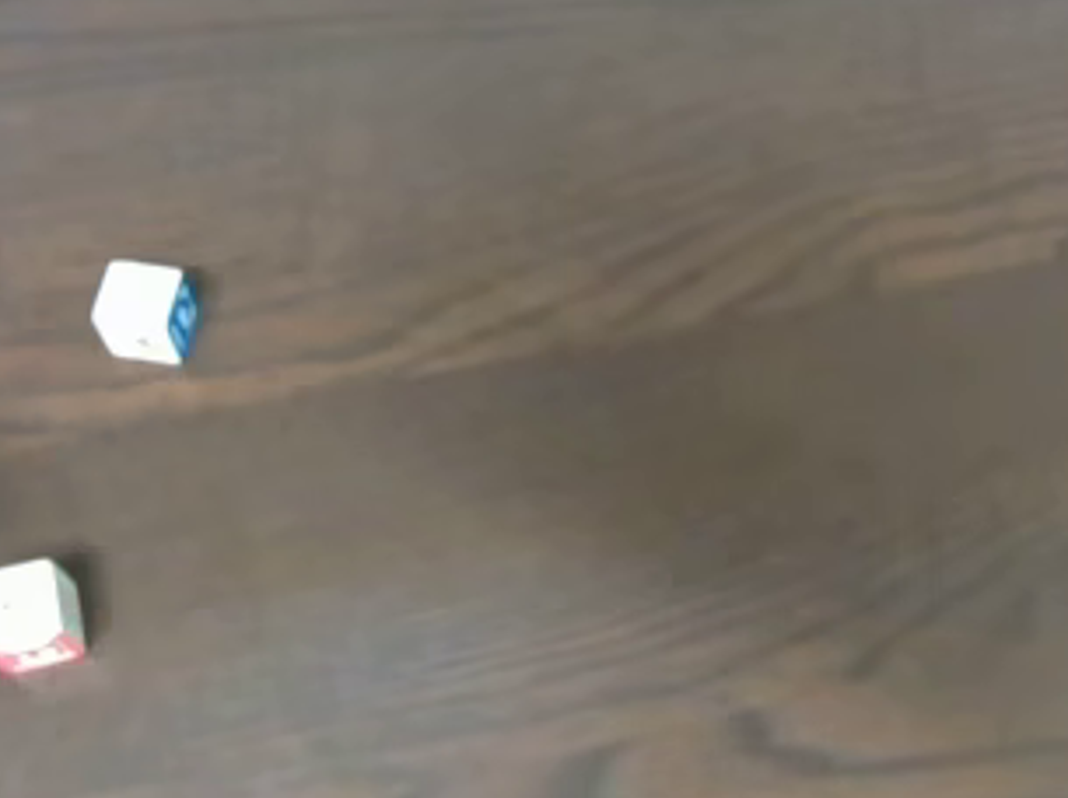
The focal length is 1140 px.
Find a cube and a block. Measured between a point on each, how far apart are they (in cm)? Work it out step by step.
Cube: at (29, 624), depth ~ 41.5 cm
Block: at (145, 302), depth ~ 47.0 cm
Gap across the image ~ 13.2 cm
Depth gap = 47.0 - 41.5 = 5.5 cm
Total distance = sqrt(gap across the image**2 + depth gap**2) = sqrt(13.2**2 + 5.5**2) = 14.3 cm
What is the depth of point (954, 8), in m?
0.614
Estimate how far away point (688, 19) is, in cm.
59.6
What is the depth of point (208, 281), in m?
0.511
